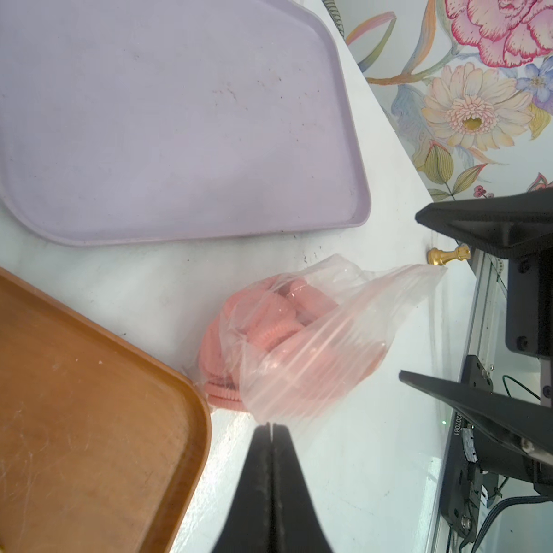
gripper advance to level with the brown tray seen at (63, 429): 4 centimetres.
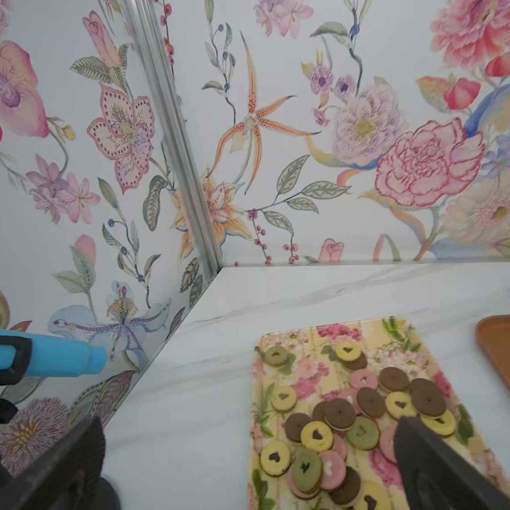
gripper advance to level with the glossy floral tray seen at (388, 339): 25 centimetres.
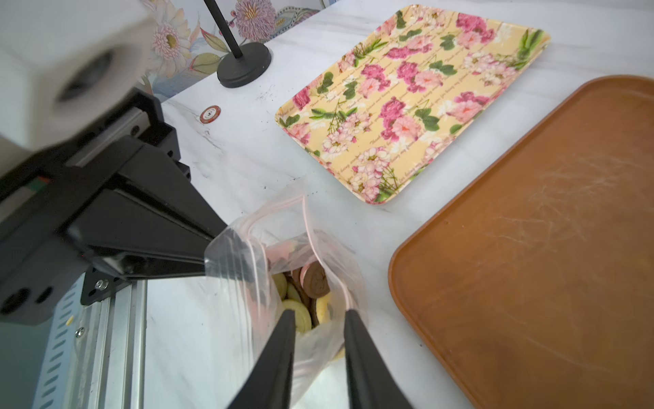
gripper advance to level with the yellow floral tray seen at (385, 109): 25 centimetres.
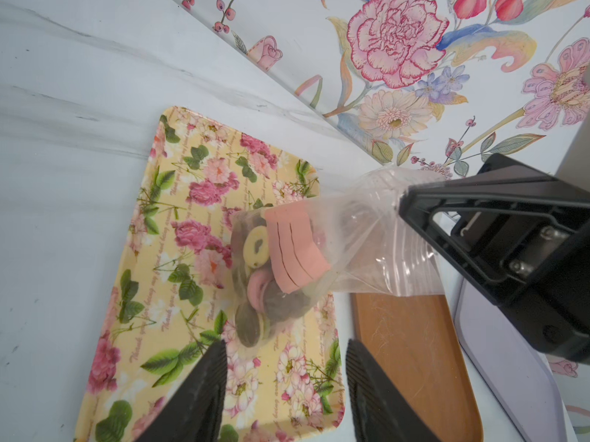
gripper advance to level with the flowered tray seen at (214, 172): 21 centimetres.
